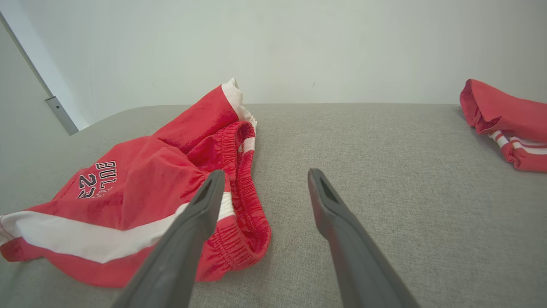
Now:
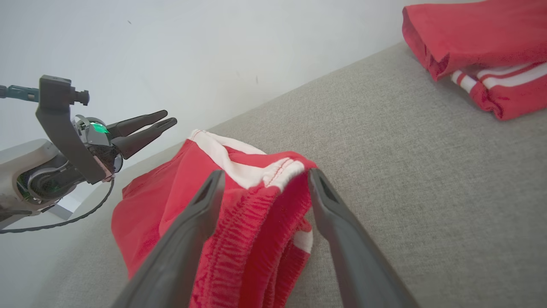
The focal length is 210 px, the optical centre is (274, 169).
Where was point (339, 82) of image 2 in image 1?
[398, 110]
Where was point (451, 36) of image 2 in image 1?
[500, 109]
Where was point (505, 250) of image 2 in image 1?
[507, 231]
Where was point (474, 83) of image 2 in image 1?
[506, 142]
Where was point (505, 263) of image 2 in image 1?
[506, 237]
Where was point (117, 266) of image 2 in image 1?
hidden
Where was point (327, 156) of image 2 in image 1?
[390, 151]
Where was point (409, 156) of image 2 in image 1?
[453, 169]
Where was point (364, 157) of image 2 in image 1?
[419, 160]
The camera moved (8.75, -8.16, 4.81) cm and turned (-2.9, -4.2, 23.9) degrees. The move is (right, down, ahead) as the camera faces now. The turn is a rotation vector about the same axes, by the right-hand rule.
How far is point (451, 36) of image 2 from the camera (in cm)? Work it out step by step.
In image 1: (500, 109)
Lens distortion: too large to triangulate
Depth by eye ≈ 17.3 cm
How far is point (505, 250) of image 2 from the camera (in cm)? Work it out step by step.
In image 1: (507, 231)
Lens distortion: too large to triangulate
Depth by eye ≈ 10.0 cm
